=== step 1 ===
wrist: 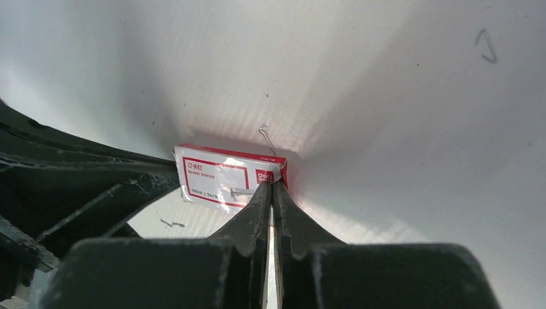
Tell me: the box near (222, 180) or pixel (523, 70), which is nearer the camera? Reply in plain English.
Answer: Pixel (523, 70), it seems.
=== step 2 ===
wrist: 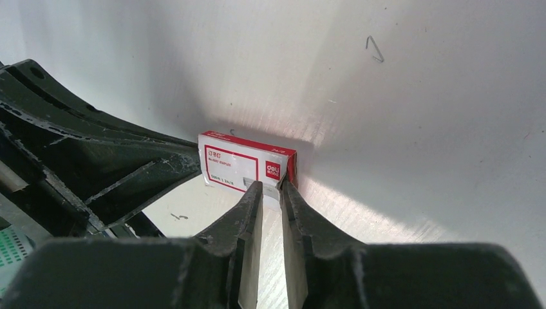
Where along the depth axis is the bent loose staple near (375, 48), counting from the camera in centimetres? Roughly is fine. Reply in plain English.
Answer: Roughly 12 centimeters from the viewpoint.
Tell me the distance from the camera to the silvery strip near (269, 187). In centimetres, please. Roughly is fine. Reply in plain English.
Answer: 16 centimeters or so.
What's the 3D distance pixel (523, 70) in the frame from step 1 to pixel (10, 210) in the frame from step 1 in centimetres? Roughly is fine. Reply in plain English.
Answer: Best guess: 22 centimeters.
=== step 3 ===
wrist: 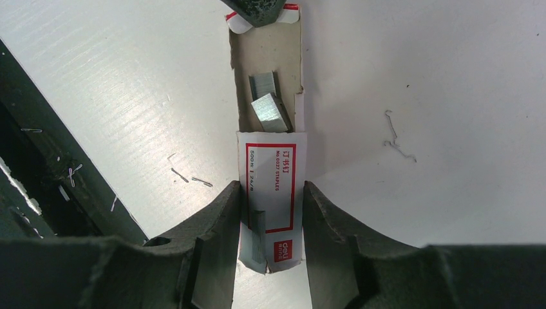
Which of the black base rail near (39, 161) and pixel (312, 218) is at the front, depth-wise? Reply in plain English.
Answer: Going with pixel (312, 218).
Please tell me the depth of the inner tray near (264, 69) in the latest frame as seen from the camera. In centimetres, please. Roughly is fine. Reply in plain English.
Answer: Depth: 15 centimeters.
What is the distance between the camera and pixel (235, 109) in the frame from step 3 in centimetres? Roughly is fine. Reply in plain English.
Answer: 15 centimeters, roughly.
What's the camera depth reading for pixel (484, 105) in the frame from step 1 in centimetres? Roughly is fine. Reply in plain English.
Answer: 10 centimeters from the camera.
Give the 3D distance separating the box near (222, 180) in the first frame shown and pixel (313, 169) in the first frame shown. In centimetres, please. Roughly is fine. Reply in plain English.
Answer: The distance is about 6 centimeters.
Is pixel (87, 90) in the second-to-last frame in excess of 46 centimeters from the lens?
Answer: no
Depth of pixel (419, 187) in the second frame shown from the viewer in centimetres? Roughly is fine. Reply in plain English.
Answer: Estimated at 13 centimeters.
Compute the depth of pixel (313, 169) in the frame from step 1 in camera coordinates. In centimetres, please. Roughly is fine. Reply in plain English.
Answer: Pixel (313, 169) in the frame from step 1 sits about 14 centimeters away.
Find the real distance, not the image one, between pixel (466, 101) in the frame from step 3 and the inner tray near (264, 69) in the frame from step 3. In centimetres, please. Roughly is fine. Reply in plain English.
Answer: Straight line: 11 centimeters.
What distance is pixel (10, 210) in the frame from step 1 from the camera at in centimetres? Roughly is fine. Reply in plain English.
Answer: Looks like 13 centimeters.
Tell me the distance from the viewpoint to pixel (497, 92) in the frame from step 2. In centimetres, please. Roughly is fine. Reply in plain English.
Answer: Its depth is about 10 centimeters.
